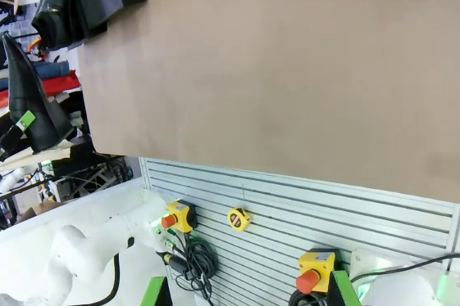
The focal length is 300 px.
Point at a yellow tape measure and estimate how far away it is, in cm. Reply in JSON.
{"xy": [239, 218], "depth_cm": 75.1}
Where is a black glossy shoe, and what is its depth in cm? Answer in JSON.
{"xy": [52, 126], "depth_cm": 48.1}
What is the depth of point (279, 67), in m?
0.388
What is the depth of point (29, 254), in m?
1.444
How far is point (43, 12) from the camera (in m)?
0.543
